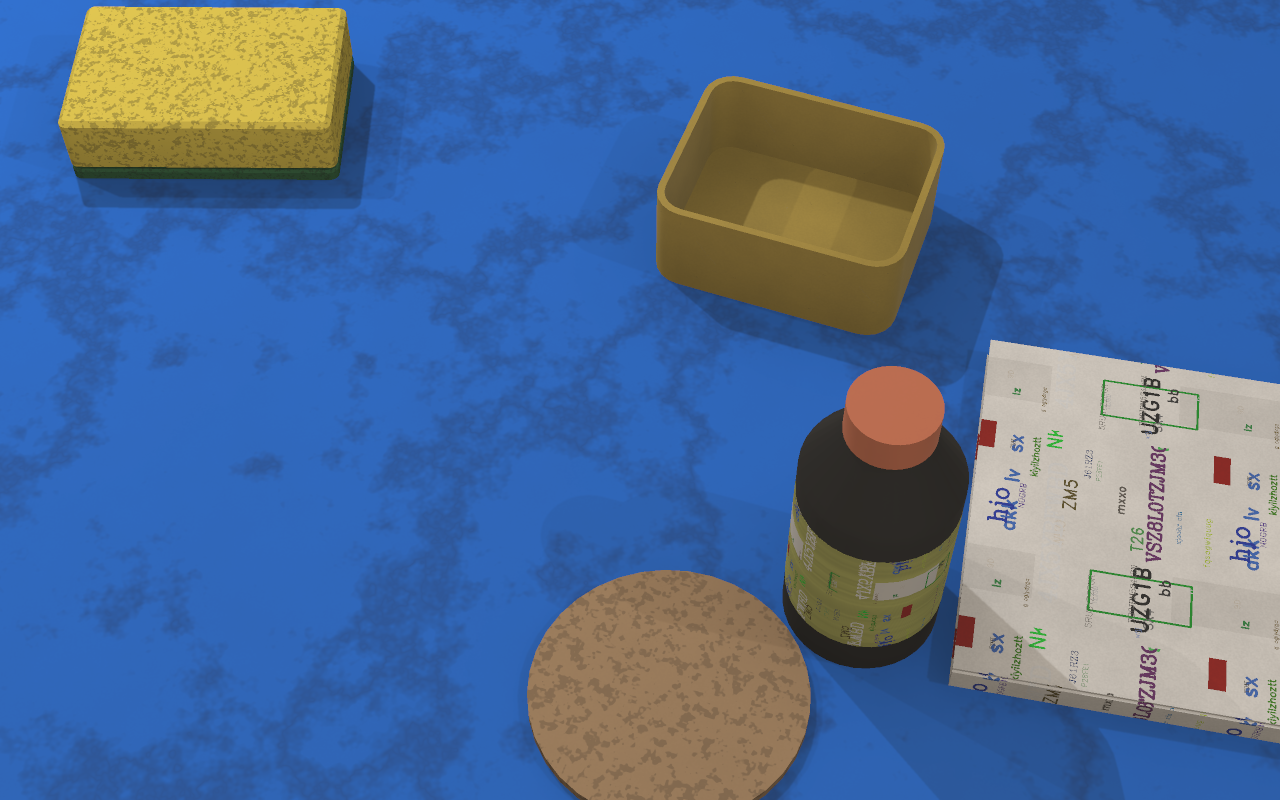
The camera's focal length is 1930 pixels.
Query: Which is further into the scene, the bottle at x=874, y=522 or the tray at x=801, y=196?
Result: The tray is further.
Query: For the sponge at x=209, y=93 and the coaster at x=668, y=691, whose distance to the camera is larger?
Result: My answer is the sponge.
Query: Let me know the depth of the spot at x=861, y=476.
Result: Estimated at 23.3 in.
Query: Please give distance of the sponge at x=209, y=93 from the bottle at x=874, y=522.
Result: Estimated: 13.8 in.
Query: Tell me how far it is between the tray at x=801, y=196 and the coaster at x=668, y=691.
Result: It comes to 9.2 in.
